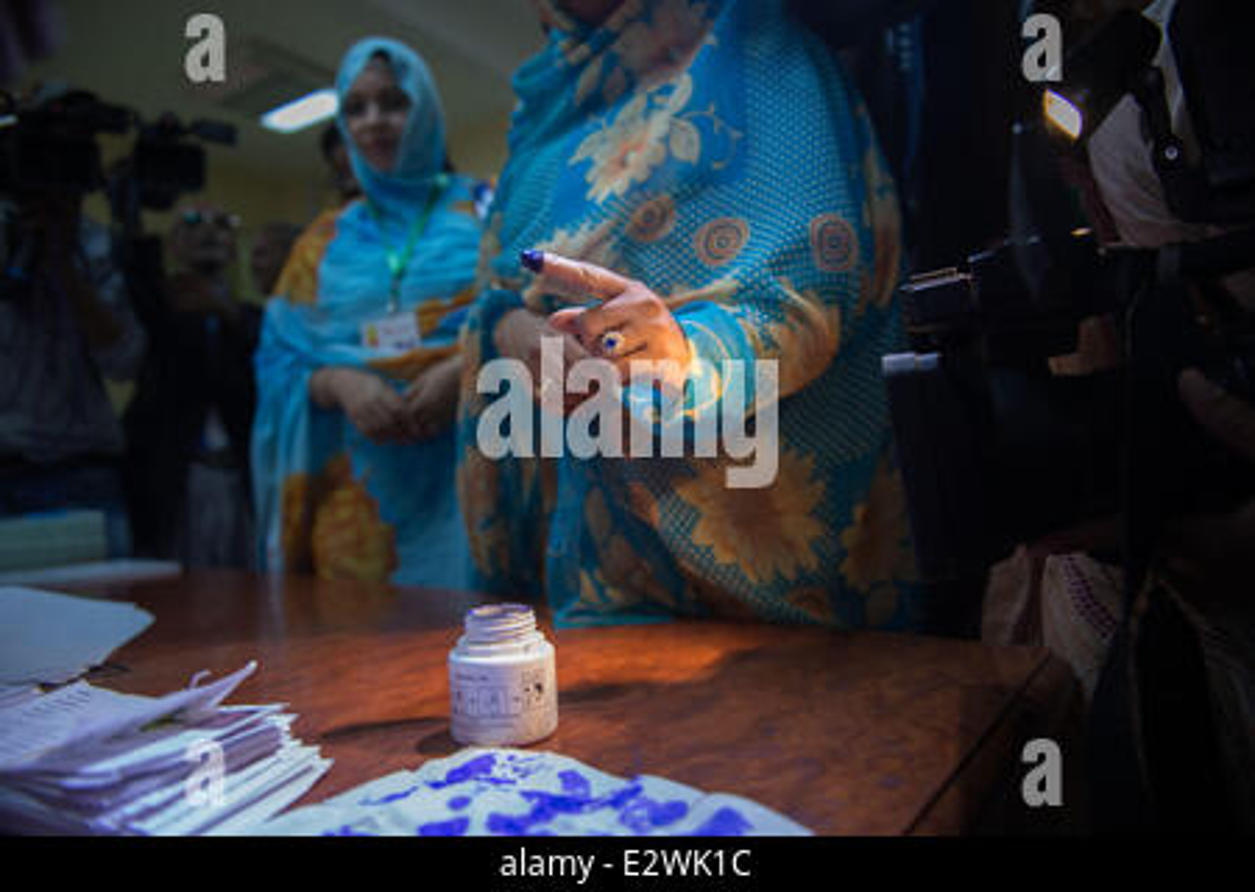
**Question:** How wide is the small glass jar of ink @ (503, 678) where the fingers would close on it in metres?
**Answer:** 0.069 metres.

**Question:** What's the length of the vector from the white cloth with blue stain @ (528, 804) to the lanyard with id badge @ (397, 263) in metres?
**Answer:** 1.125 metres.

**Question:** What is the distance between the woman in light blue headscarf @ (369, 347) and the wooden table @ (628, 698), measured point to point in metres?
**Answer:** 0.931 metres.

